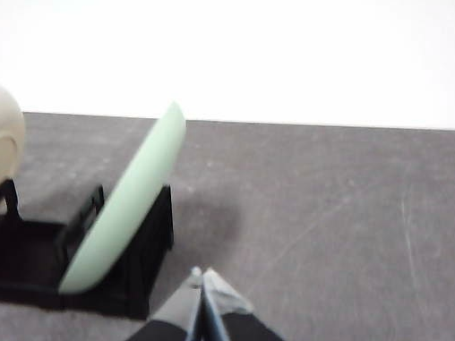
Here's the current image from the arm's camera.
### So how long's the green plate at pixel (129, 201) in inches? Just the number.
6.5

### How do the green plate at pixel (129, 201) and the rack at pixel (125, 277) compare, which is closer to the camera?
green plate

